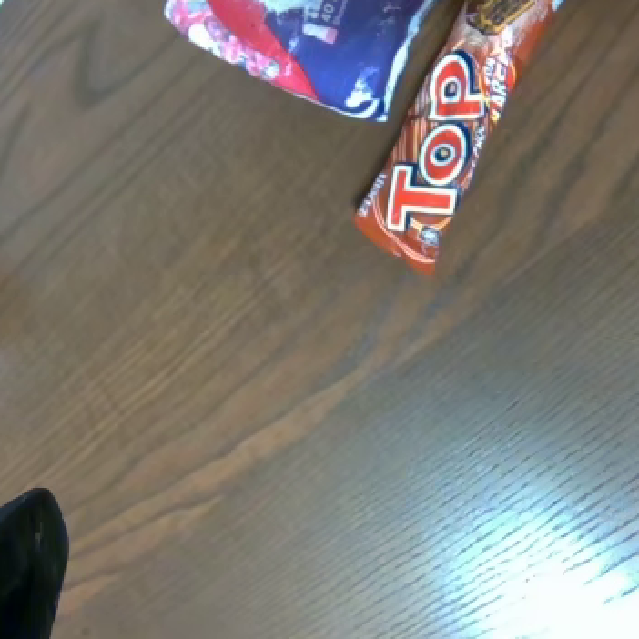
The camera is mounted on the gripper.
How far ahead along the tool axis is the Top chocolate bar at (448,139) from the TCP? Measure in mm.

228

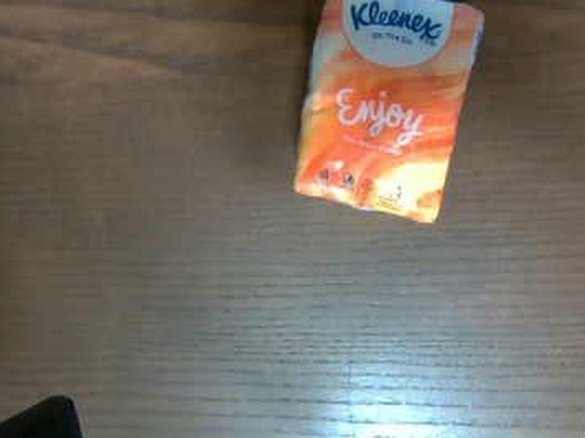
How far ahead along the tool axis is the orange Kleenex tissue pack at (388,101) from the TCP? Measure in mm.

108

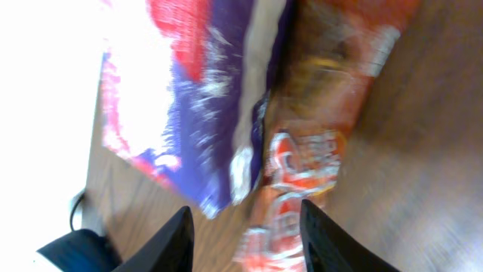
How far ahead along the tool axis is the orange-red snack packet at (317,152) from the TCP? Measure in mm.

32

